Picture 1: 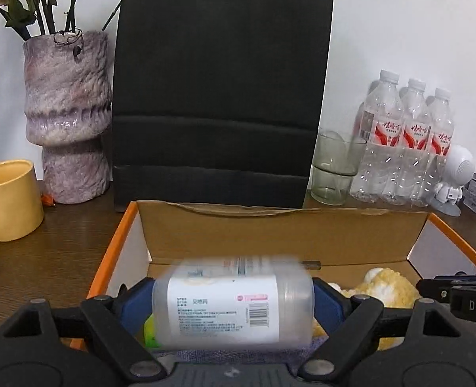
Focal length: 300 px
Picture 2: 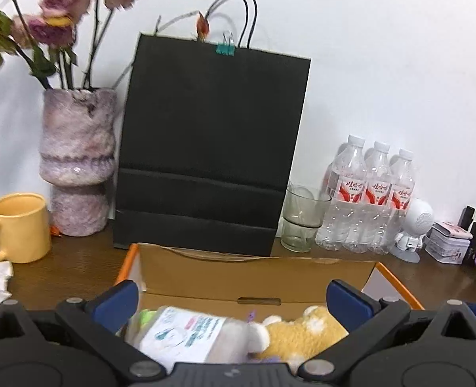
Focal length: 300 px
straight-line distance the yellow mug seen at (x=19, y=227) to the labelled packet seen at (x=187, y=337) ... 29.3 cm.
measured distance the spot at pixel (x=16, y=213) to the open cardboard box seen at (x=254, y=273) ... 38.6 cm.
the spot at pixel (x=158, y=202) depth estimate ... 43.7 cm.
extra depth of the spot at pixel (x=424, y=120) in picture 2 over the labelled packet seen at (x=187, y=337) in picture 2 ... 34.2 cm.
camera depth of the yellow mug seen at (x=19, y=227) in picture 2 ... 32.6 cm.
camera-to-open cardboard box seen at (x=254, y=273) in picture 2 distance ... 36.3 cm.
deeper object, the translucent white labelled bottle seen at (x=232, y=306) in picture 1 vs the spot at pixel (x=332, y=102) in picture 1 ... The spot at pixel (x=332, y=102) in picture 1.
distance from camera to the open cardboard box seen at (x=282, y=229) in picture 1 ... 28.8 cm.
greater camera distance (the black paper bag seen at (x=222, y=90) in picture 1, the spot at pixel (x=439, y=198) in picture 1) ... The spot at pixel (x=439, y=198) in picture 1.
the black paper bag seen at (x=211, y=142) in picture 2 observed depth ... 42.3 cm.
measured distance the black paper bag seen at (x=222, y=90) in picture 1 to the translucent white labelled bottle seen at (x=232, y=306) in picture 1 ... 27.5 cm.
